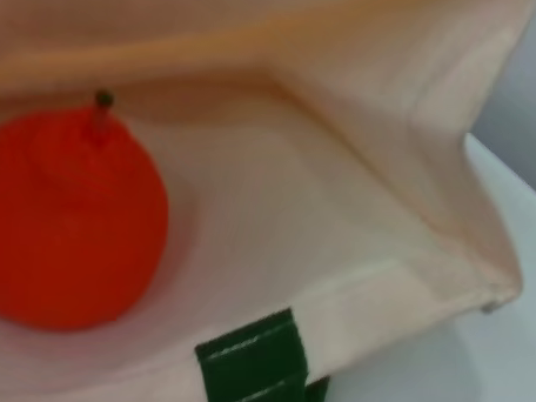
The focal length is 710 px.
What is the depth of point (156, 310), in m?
0.28
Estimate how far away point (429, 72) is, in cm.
25.3
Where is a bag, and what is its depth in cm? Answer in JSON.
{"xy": [268, 138], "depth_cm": 35.5}
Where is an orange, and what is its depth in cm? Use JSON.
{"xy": [53, 226], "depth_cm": 25.5}
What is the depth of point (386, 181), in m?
0.30
